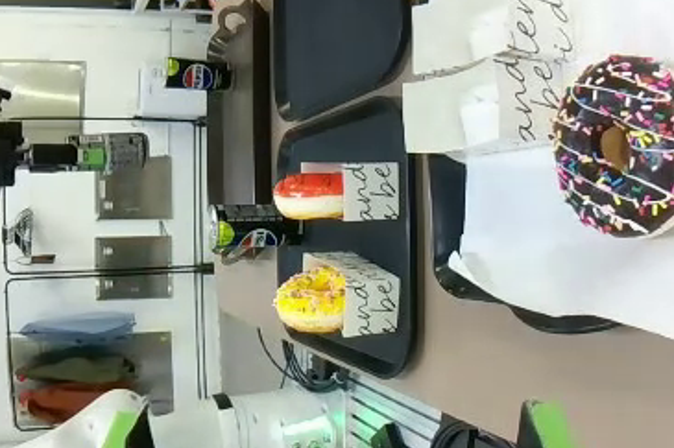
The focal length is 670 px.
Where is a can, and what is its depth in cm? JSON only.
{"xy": [181, 72], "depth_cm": 103.8}
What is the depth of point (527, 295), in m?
0.41
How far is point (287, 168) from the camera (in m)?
0.86
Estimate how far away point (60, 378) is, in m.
3.03
